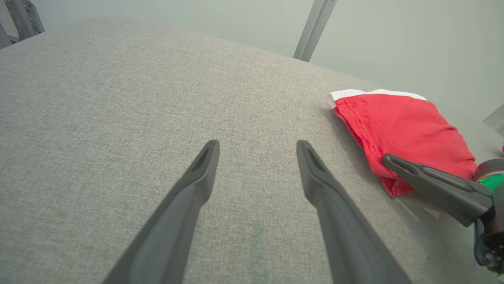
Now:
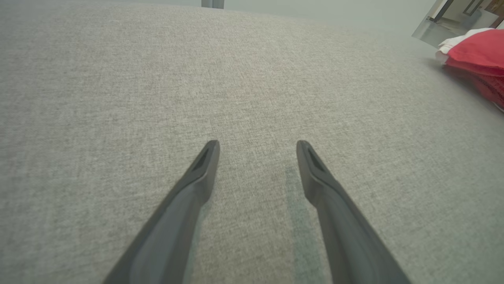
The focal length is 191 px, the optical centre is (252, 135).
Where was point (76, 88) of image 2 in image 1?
[250, 98]
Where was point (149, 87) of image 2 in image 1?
[283, 108]
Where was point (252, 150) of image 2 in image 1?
[334, 156]
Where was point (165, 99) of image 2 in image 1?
[291, 117]
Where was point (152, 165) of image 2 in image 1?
[287, 145]
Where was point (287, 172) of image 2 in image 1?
[352, 173]
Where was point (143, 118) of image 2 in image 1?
[282, 123]
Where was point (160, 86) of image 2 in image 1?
[288, 109]
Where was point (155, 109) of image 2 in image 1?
[287, 120]
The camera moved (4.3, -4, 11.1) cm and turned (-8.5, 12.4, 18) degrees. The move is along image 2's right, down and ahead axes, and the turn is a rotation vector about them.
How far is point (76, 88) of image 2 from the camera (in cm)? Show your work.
Match in image 1: (250, 98)
Lens distortion: too large to triangulate
Estimated depth ≈ 12.3 cm
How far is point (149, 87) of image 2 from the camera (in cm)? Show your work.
Match in image 1: (283, 108)
Lens distortion: small
Without the rotation = (283, 108) rotated by (8.5, -12.4, -18) degrees = (228, 77)
Shift in x = 228 - 149 = 79 px
Pixels from centre = 228 - 252 = -24 px
Depth = (focal length × move right - pixels from centre × move ahead) / shift = (191 × 4.3 - (-24) × 11.1) / 79 = (821.3 - (-266.4)) / 79 = 1087.7 / 79 = 13.8 cm
